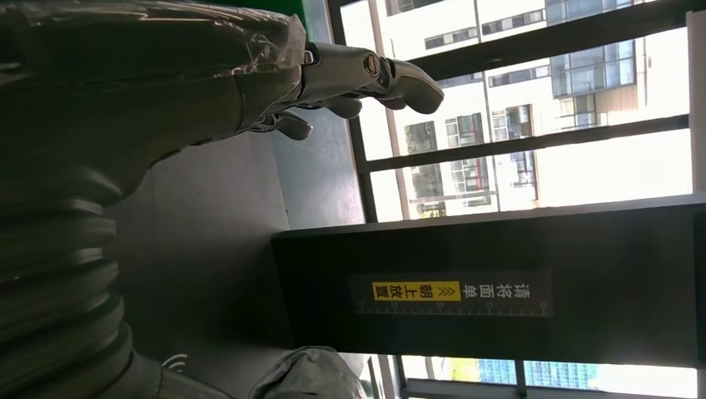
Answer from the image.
### Camera-to-surface at (x=140, y=337) range?
25.9 cm

